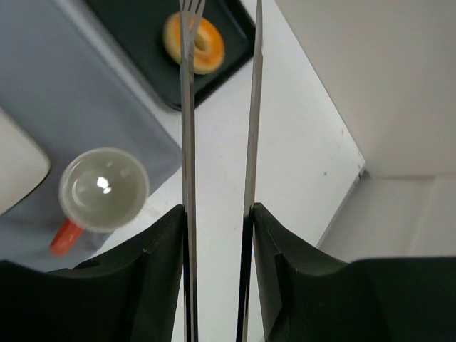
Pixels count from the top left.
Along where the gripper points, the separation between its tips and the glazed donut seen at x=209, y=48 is 34 centimeters.
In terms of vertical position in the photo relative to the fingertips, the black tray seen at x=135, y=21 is further up.
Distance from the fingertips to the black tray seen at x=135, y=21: 37 centimeters.
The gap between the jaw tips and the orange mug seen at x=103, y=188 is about 20 centimeters.
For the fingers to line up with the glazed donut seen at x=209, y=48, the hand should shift 2 centimeters to the left.
